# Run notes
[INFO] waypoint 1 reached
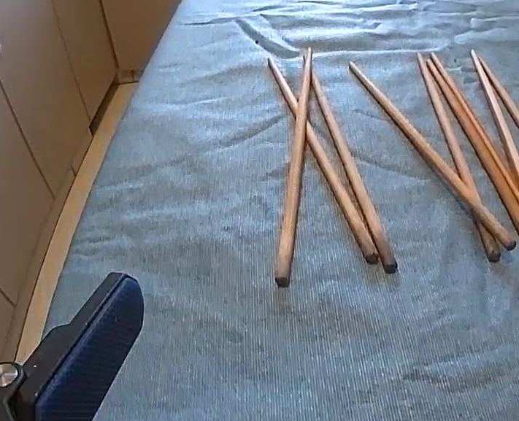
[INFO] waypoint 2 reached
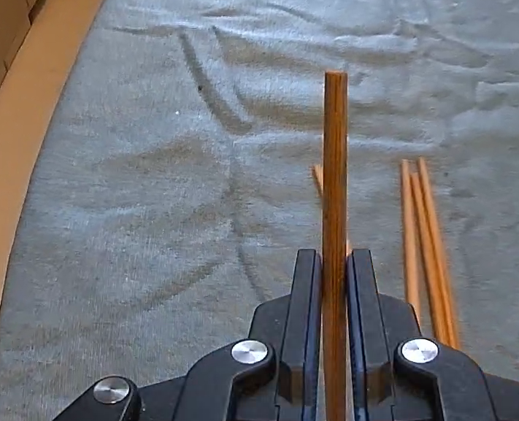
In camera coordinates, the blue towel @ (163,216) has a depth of 288 mm.
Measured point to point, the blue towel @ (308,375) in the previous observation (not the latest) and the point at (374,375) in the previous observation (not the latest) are 30 mm apart.
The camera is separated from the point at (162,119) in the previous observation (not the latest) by 354 mm.
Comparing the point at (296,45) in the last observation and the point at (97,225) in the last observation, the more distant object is the point at (296,45) in the last observation.
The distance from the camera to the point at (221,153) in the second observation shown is 313 mm.
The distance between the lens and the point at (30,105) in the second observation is 1176 mm.
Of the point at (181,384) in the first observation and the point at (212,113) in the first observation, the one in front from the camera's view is the point at (181,384) in the first observation.
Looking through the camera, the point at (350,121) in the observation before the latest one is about 331 mm away.
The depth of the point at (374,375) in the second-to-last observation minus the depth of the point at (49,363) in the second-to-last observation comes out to 113 mm.
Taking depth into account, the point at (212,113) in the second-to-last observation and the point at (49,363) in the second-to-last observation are 295 mm apart.
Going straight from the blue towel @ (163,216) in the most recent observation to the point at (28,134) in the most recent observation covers 1055 mm.
